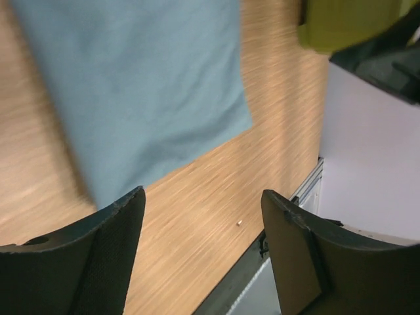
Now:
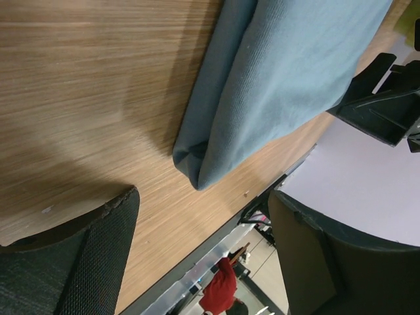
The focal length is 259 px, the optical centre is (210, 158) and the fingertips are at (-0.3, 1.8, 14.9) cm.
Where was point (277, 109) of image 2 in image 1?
[155, 152]
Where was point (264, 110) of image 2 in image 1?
[140, 156]
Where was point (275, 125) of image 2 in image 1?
[157, 162]
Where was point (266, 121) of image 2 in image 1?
[145, 162]
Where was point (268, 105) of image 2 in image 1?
[144, 152]
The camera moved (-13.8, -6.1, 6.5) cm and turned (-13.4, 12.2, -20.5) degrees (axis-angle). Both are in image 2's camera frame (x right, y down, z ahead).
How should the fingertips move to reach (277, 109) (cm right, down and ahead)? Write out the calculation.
Same point in image 1: (155, 152)
Lens distortion: small
With the camera's turn undone = (155, 152) rotated by (13.4, -12.2, 20.5) degrees = (109, 56)
Shift in x = 109 - 277 = -168 px
Pixels from centre = 109 - 210 = -101 px
Depth = (focal length * move right - pixels from centre * move ahead) / shift = (259 * (-13.8) - (-101) * 6.5) / (-168) = (-3574.2 - (-656.5)) / (-168) = -2917.7 / (-168) = 17.4 cm
Right of the camera = (x - centre x) * depth / focal length = (277 - 210) * 17.4 / 259 = 4.5 cm
Down from the camera = (y - centre y) * depth / focal length = (109 - 158) * 17.4 / 259 = -3.3 cm
From the fingertips = (right, down, depth) - fingertips = (4.5, -3.3, 17.4) - (-0.3, 1.8, 14.9) = (4.8, -5.1, 2.5) cm
Between the fingers? no
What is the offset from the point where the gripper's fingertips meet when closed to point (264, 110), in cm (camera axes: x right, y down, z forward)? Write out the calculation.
Same point in image 1: (140, 156)
Lens distortion: small
With the camera's turn undone = (140, 156) rotated by (13.4, -12.2, 20.5) degrees = (90, 54)
Shift in x = 90 - 264 = -174 px
Pixels from centre = 90 - 210 = -120 px
Depth = (focal length * move right - pixels from centre * move ahead) / shift = (259 * (-13.8) - (-120) * 6.5) / (-174) = (-3574.2 - (-780)) / (-174) = -2794.2 / (-174) = 16.1 cm
Right of the camera = (x - centre x) * depth / focal length = (264 - 210) * 16.1 / 259 = 3.4 cm
Down from the camera = (y - centre y) * depth / focal length = (110 - 158) * 16.1 / 259 = -3.0 cm
From the fingertips = (right, down, depth) - fingertips = (3.4, -3.0, 16.1) - (-0.3, 1.8, 14.9) = (3.7, -4.8, 1.2) cm
Between the fingers? no
